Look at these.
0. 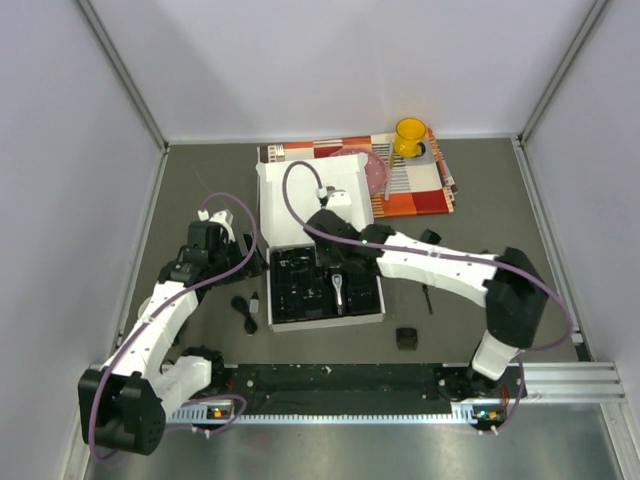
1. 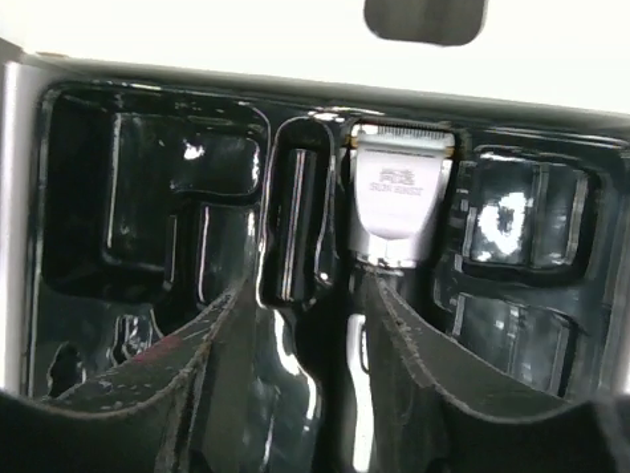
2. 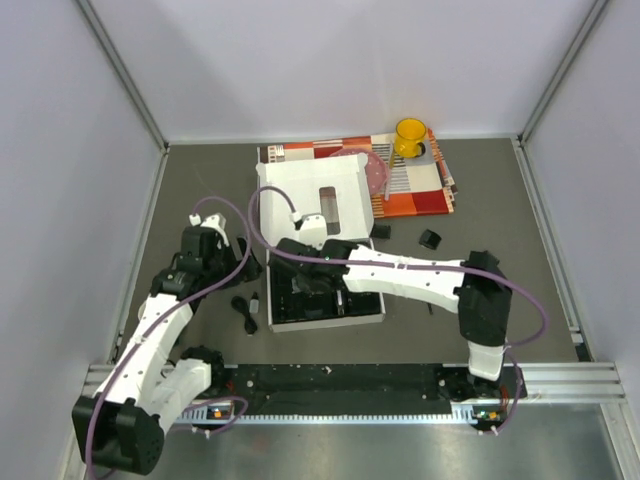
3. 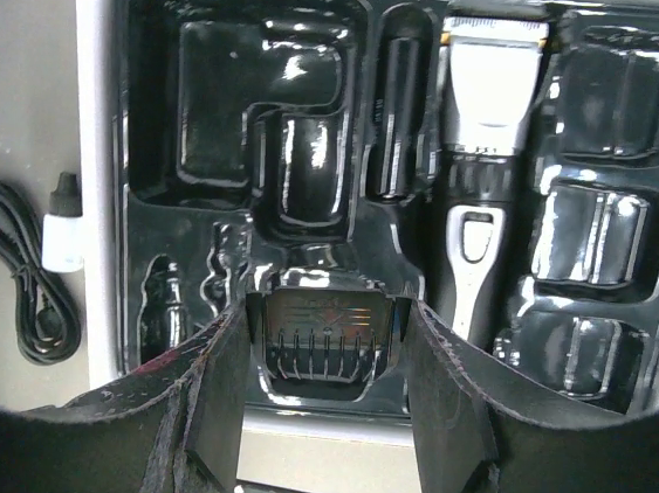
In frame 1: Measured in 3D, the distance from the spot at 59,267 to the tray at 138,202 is 50 millimetres.
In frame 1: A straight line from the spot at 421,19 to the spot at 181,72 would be 119 millimetres long.
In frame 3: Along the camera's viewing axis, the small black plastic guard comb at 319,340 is 149 millimetres out.
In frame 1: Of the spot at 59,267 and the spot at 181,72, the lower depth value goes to the spot at 181,72.
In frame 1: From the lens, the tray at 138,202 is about 273 millimetres away.
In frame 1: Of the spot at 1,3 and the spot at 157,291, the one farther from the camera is the spot at 157,291.
